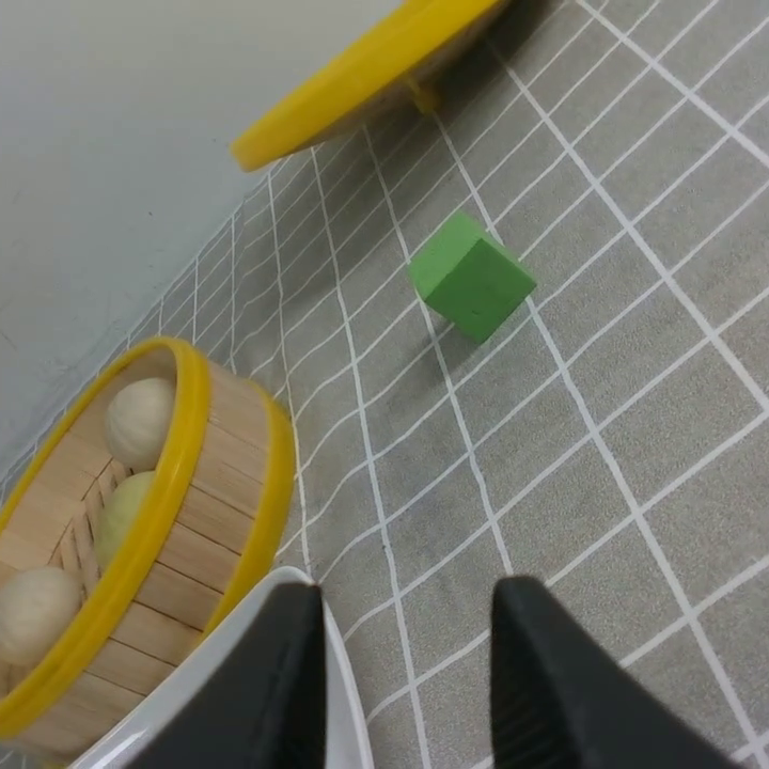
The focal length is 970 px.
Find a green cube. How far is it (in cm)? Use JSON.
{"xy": [474, 284], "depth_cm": 38.6}
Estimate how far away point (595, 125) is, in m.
0.421
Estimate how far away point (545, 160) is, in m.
0.437
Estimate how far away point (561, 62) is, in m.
0.474
